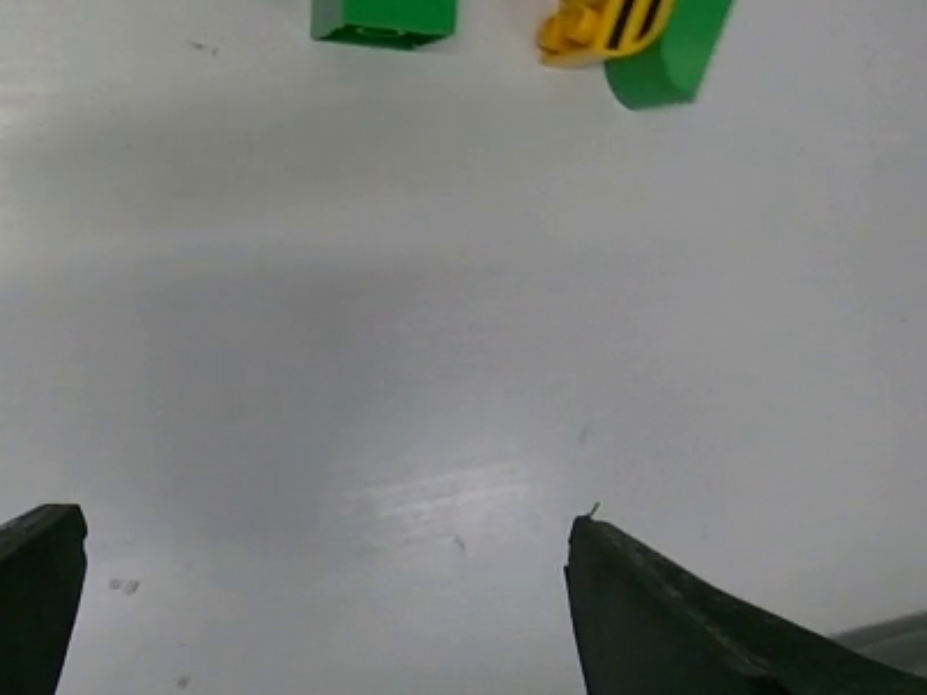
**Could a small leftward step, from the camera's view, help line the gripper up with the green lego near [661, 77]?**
no

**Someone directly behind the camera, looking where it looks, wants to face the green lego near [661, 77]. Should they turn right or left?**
right

